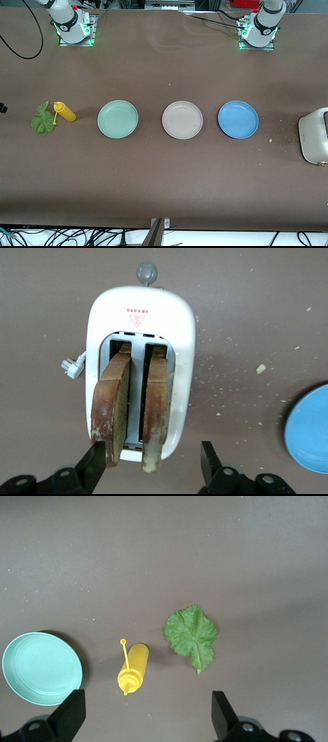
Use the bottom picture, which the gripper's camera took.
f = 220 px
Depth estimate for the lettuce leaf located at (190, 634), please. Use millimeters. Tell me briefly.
About 513mm.
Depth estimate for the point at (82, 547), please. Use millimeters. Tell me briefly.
About 484mm.
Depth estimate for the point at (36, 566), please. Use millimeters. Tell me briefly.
About 496mm.
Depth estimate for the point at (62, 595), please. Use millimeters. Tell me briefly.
About 511mm.
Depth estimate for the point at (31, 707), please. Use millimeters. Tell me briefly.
About 586mm.
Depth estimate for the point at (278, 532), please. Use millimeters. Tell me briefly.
About 466mm.
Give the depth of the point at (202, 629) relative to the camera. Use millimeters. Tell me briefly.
That's 506mm.
